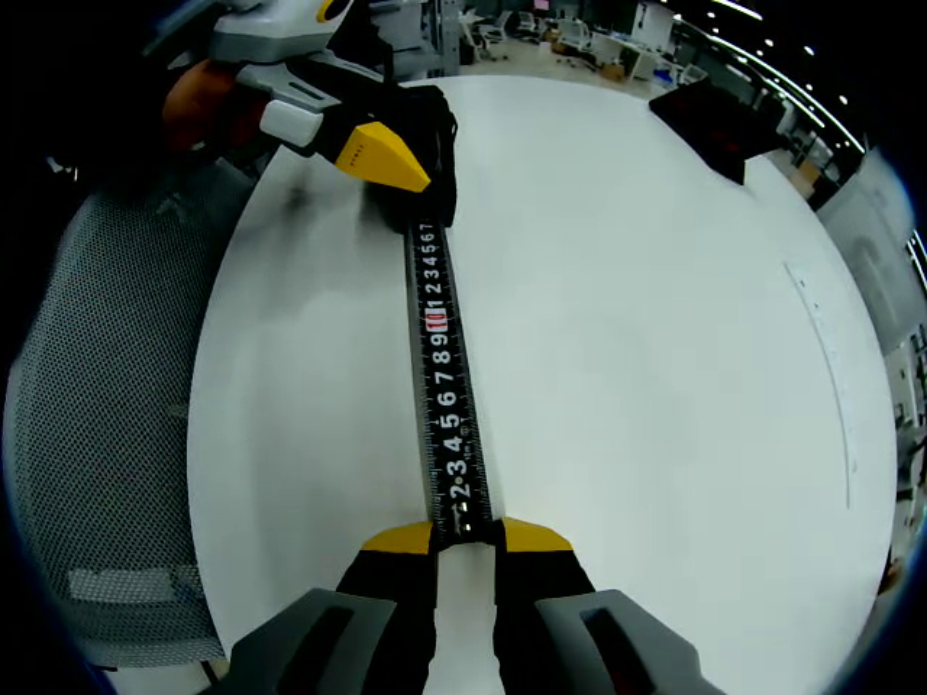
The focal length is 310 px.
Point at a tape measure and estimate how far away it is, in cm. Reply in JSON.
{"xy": [452, 452], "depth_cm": 11.7}
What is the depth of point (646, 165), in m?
0.216
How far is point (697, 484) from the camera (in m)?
0.125
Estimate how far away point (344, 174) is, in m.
0.210
